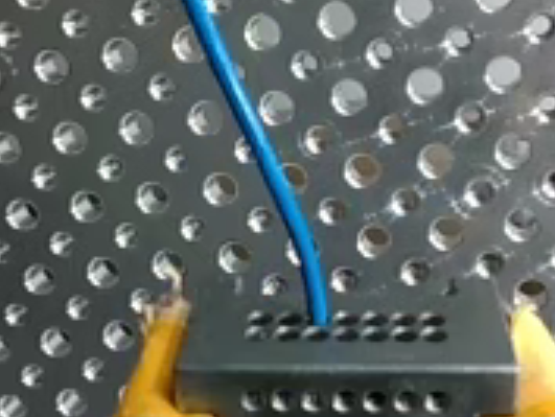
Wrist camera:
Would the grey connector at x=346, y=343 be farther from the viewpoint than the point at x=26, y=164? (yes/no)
No.
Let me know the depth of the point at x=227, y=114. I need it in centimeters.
25.5 cm.
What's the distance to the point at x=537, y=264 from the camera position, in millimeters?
248 mm.
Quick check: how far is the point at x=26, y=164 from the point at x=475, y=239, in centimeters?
12.7 cm.
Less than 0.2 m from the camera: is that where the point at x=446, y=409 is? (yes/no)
Yes.
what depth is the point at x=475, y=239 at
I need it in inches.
9.8 in.
